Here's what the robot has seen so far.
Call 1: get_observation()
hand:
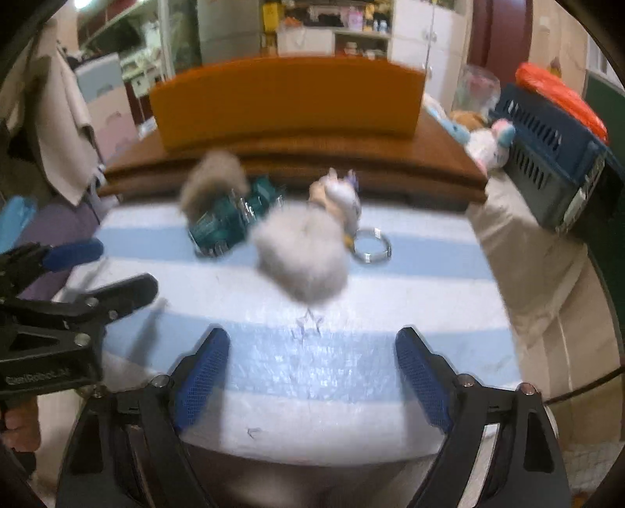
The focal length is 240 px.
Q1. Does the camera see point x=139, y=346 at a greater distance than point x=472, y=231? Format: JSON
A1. {"value": false}

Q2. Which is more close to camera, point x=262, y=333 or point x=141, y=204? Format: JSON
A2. {"value": "point x=262, y=333"}

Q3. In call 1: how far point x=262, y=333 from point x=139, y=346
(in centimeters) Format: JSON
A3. {"value_cm": 7.9}

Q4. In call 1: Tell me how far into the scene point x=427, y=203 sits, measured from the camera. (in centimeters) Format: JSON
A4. {"value_cm": 18.0}

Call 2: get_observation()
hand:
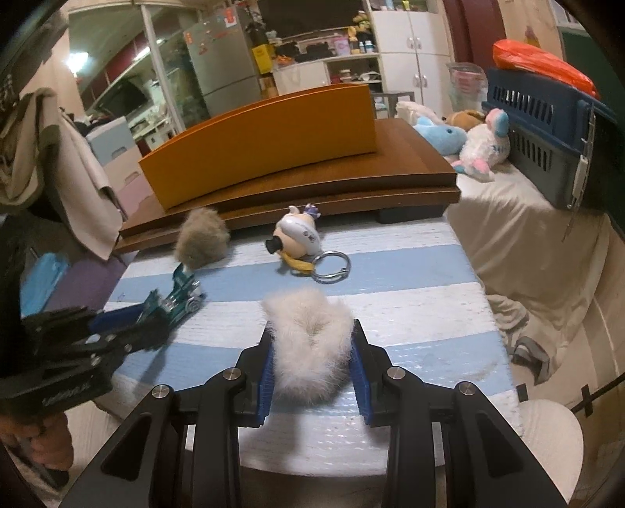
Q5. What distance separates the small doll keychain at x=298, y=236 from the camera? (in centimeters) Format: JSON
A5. {"value_cm": 16.0}

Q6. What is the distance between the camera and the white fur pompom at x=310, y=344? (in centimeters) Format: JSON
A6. {"value_cm": 9.8}

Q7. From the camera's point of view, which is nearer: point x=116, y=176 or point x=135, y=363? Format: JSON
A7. {"value": "point x=135, y=363"}

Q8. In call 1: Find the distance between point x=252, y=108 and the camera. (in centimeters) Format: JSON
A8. {"value_cm": 16.1}

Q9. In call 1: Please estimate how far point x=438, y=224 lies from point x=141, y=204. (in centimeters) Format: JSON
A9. {"value_cm": 27.6}

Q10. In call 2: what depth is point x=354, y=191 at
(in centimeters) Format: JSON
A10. {"value_cm": 18.4}

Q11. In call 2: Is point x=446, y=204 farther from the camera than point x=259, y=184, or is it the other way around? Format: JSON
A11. {"value": "point x=259, y=184"}

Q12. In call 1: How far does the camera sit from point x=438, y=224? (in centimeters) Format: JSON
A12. {"value_cm": 17.3}

